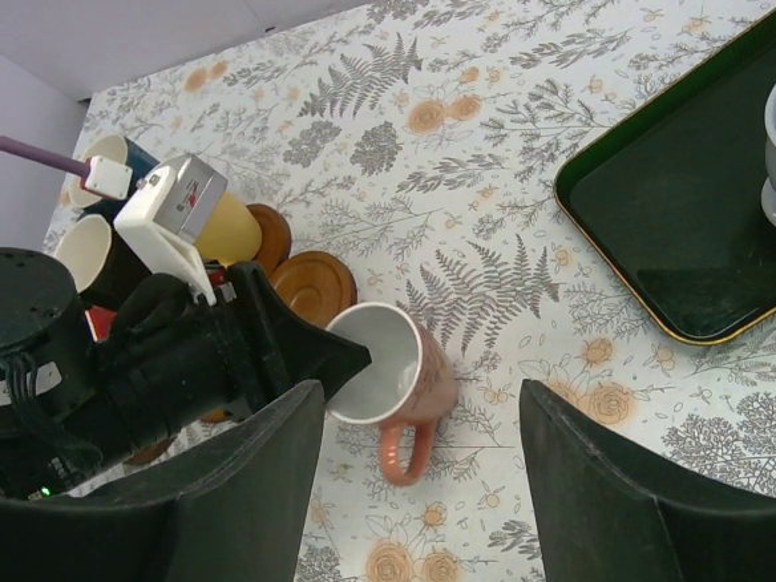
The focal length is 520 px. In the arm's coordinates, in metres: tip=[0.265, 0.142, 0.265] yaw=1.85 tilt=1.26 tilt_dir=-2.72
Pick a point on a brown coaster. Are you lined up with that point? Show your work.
Brown coaster: at (275, 246)
Going straight down, the gripper lands at: (574, 467)
Offset right in the picture ≈ -0.273 m
Offset up in the picture ≈ 0.226 m
Picture right, in the arm's axes = (cos(yaw), sin(yaw)) = (cos(1.85), sin(1.85)) = (-0.276, 0.961)
Picture up, in the arm's axes = (-sin(yaw), cos(yaw)) = (-0.961, -0.276)
Move = offset right * picture right + offset up * picture up = -0.273 * (-0.276, 0.961) + 0.226 * (-0.961, -0.276) = (-0.142, -0.325) m
Goal = tip + move = (0.265, 0.142) + (-0.142, -0.325) = (0.123, -0.183) m
Length of the move = sqrt((-0.142)^2 + (-0.325)^2) = 0.355 m
Lined up (within 0.02 m)? 0.355 >= 0.02, so no
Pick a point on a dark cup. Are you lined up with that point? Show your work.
Dark cup: at (108, 271)
Going straight down, the gripper lands at: (574, 467)
Offset right in the picture ≈ -0.370 m
Offset up in the picture ≈ 0.172 m
Picture right, in the arm's axes = (cos(yaw), sin(yaw)) = (cos(1.85), sin(1.85)) = (-0.276, 0.961)
Picture up, in the arm's axes = (-sin(yaw), cos(yaw)) = (-0.961, -0.276)
Move = offset right * picture right + offset up * picture up = -0.370 * (-0.276, 0.961) + 0.172 * (-0.961, -0.276) = (-0.063, -0.403) m
Goal = tip + move = (0.265, 0.142) + (-0.063, -0.403) = (0.202, -0.261) m
Length of the move = sqrt((-0.063)^2 + (-0.403)^2) = 0.408 m
Lined up (within 0.02 m)? 0.408 >= 0.02, so no
